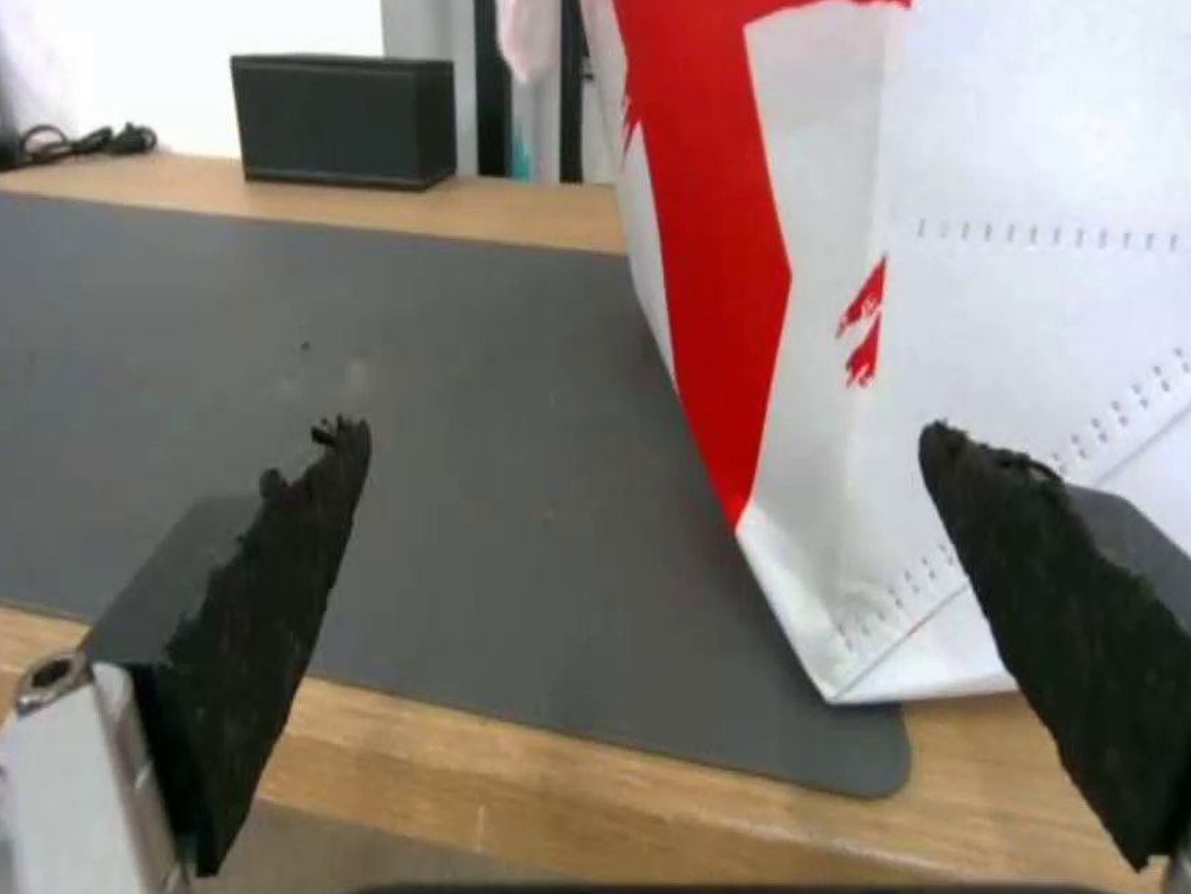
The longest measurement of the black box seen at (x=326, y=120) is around 22.8cm.
